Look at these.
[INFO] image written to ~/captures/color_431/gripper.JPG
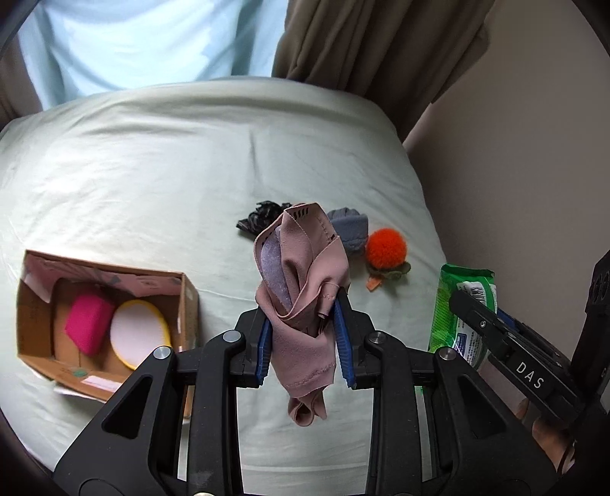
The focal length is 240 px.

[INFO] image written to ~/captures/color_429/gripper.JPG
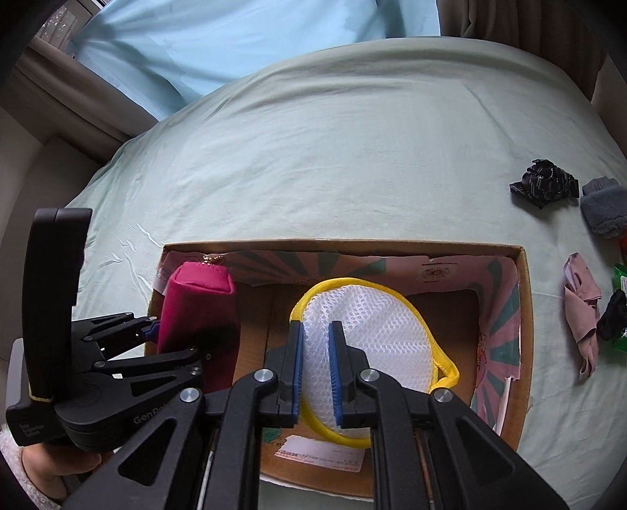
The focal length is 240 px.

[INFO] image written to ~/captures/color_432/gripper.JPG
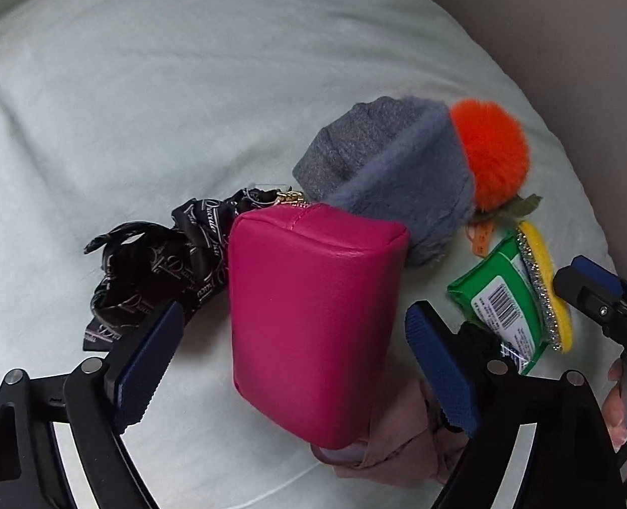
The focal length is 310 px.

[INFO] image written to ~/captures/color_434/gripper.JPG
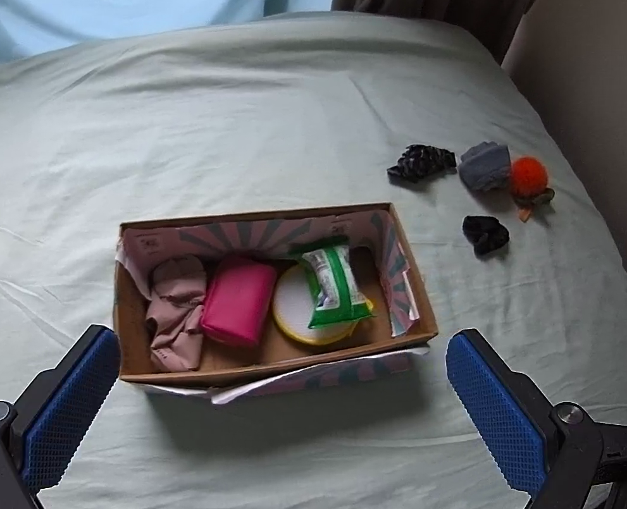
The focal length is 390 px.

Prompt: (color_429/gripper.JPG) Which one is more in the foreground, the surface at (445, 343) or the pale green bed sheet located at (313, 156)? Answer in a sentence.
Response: Comparing the surface at (445, 343) and the pale green bed sheet located at (313, 156), the smaller distance from the camera belongs to the surface at (445, 343).

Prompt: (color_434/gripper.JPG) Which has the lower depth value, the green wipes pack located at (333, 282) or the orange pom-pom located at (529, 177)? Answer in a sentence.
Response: Of the two, the green wipes pack located at (333, 282) and the orange pom-pom located at (529, 177), the one nearest the camera is the green wipes pack.

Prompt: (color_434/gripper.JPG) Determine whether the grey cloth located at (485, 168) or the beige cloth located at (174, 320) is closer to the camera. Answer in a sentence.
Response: Comparing the grey cloth located at (485, 168) with the beige cloth located at (174, 320), the nearer to the camera is the beige cloth.

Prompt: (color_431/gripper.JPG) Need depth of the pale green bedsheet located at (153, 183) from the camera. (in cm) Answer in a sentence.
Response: The scene depth at the pale green bedsheet located at (153, 183) is 36.1 centimetres.

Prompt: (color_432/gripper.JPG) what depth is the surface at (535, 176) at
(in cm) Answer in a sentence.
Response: The camera's distance to the surface at (535, 176) comes out to 23.2 centimetres.

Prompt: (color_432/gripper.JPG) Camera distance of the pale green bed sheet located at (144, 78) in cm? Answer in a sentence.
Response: The scene depth at the pale green bed sheet located at (144, 78) is 14.6 centimetres.

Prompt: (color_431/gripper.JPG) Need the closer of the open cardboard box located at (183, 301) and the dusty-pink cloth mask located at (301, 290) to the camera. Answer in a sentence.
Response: Depth-wise, of the open cardboard box located at (183, 301) and the dusty-pink cloth mask located at (301, 290), the nearer is the dusty-pink cloth mask.

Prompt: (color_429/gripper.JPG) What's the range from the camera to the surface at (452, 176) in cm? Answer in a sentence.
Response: Seen from the camera, the surface at (452, 176) lies at a depth of 23.2 centimetres.

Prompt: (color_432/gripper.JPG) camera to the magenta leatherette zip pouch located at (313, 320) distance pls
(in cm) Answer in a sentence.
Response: The camera sees the magenta leatherette zip pouch located at (313, 320) at a depth of 10.0 centimetres.

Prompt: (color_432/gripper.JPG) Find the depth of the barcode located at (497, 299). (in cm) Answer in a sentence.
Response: Looking through the camera, the barcode located at (497, 299) is about 16.8 centimetres away.

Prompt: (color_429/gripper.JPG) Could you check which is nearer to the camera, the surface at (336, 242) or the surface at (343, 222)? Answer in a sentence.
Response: Of the two, the surface at (336, 242) and the surface at (343, 222), the one nearest the camera is the surface at (336, 242).

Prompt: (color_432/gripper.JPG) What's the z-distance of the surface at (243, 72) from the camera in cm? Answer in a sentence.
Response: The surface at (243, 72) sits 16.5 centimetres from the camera.

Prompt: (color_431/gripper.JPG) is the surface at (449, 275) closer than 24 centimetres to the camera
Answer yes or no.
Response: yes

